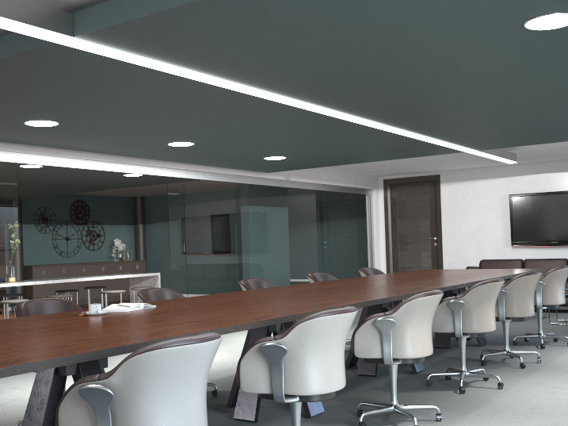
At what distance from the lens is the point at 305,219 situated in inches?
416

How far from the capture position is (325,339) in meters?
2.98

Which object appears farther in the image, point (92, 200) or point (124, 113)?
point (92, 200)

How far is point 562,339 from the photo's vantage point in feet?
23.5

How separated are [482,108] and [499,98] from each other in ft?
1.12

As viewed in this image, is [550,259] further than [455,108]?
Yes

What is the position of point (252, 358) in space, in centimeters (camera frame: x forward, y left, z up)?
(304, 14, -63)

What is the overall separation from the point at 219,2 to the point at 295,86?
1586mm

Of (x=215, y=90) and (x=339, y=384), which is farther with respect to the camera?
(x=215, y=90)

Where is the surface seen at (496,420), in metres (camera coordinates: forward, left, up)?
(4.03, -1.22, -1.19)

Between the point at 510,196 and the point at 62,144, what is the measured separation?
24.0 ft

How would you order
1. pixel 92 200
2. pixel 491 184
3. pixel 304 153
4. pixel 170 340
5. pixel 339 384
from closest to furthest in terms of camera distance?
pixel 170 340
pixel 339 384
pixel 304 153
pixel 491 184
pixel 92 200

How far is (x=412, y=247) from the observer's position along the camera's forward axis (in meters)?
12.2

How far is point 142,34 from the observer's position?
325cm

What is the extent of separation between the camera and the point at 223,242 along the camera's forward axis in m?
8.90

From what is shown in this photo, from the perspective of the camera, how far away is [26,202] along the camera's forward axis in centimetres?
1330

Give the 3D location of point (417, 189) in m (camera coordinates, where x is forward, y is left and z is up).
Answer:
(12.18, -2.29, 0.41)

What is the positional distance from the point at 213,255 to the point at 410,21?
584 cm

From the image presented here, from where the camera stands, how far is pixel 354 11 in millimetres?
3056

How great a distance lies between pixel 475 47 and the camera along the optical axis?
12.1 ft

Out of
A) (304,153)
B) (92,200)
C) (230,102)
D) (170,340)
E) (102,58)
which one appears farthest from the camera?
(92,200)

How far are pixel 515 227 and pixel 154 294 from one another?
24.9 ft

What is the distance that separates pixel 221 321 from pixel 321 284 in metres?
2.76
